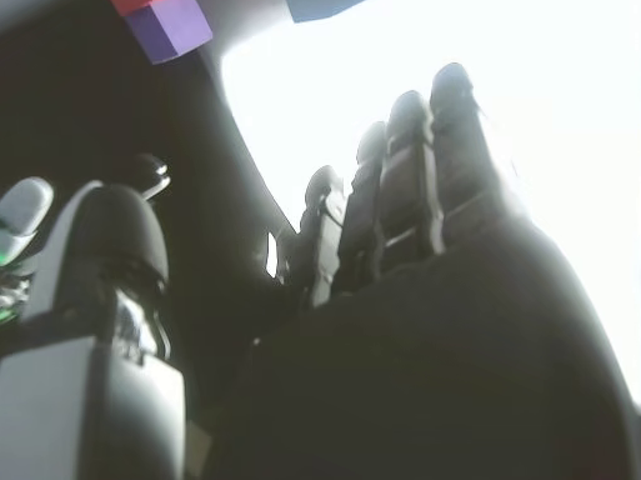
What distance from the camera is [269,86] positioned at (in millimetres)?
634

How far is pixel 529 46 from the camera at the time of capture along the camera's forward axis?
42.3 centimetres

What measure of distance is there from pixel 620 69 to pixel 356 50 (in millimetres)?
296

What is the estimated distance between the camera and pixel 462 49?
1.509 feet

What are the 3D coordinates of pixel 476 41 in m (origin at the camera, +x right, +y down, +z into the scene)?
(0.174, -0.221, 0.448)

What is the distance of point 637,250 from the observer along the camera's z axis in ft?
1.61

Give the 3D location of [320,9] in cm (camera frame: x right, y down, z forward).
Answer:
(0.0, -15.8, 28.0)

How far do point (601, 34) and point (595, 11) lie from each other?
0.02 meters

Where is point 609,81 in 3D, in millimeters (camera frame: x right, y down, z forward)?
(293, -161, 401)

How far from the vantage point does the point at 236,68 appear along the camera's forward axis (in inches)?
25.31

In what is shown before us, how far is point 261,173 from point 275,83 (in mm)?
181

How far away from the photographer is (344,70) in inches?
21.76

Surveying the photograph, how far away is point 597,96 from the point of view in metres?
0.41

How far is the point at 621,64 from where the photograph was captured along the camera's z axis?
38.6cm

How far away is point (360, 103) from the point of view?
1.869 feet
